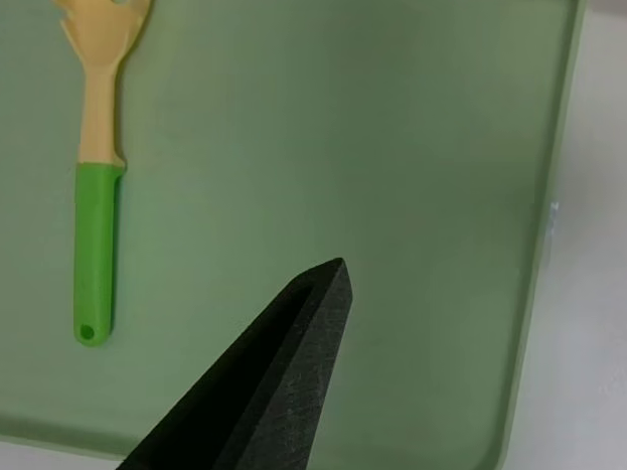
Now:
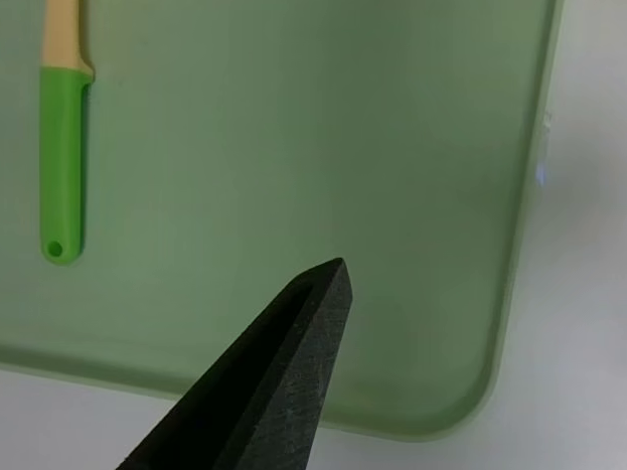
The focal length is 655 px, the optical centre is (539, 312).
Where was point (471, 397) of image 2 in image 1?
[484, 469]
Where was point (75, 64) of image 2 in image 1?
[109, 159]
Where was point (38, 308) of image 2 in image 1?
[71, 387]
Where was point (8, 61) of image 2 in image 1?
[46, 155]
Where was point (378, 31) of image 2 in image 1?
[395, 124]
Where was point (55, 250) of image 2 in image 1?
[87, 333]
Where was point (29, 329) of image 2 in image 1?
[62, 407]
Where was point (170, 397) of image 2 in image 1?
hidden
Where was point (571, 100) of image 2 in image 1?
[577, 186]
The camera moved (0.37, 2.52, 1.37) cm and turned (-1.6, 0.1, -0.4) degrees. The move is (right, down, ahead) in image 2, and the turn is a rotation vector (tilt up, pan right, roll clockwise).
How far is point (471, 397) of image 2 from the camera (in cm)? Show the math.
Same point in image 1: (484, 469)
Lens distortion: small
With the camera's turn undone = (484, 469) rotated by (1.6, -0.1, 0.4) degrees = (482, 449)
Disparity in y = 449 − 397 = 52 px
Pixels from centre = 449 − 312 = 137 px
Depth = (focal length × move down − pixels from centre × move ahead) ÷ disparity = (655 × 2.52 − 137 × 1.37) ÷ 52 = (1650.6 − 187.69) ÷ 52 = 1462.91 ÷ 52 = 28.1 cm
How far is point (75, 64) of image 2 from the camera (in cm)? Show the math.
Same point in image 1: (109, 159)
Lens distortion: small
With the camera's turn undone = (109, 159) rotated by (1.6, -0.1, 0.4) degrees = (105, 136)
Disparity in y = 136 − 64 = 72 px
Pixels from centre = 136 − 312 = -176 px
Depth = (focal length × move down − pixels from centre × move ahead) ÷ disparity = (655 × 2.52 − (-176) × 1.37) ÷ 72 = (1650.6 − (-241.12)) ÷ 72 = 1891.72 ÷ 72 = 26.3 cm
